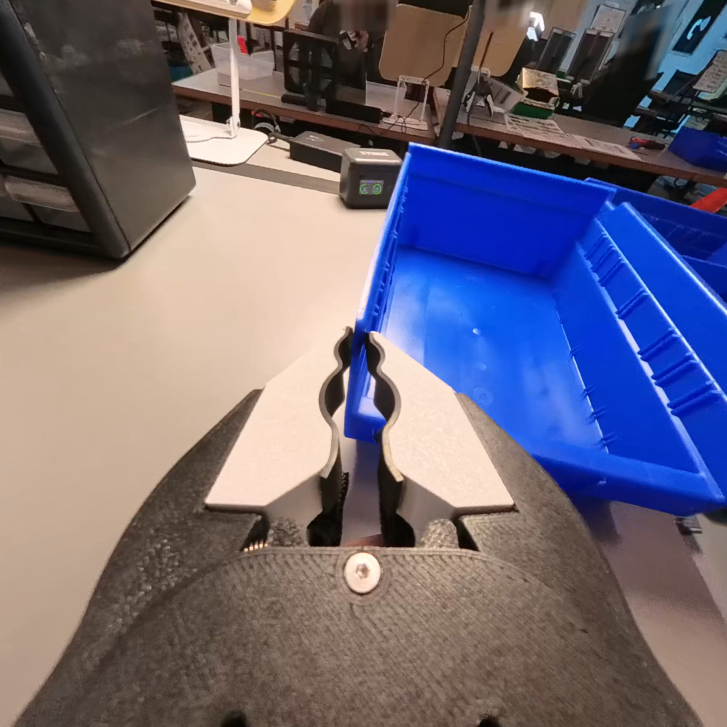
Q1. Which is farther from the spot the photo was taken from, point (x=31, y=695) or point (x=151, y=367)?
A1. Point (x=151, y=367)

Q2. Of point (x=354, y=418) and point (x=71, y=248), which is a longer way from the camera?
A2. Point (x=71, y=248)

Q3. Distance from camera to point (x=249, y=386): does it exceed 4 in? (yes/no)
A3. Yes

Q4. What depth does the camera see point (x=70, y=504) at?
A4. 6.3 in

Q5. the depth at point (x=598, y=287)?
A5. 10.9 in

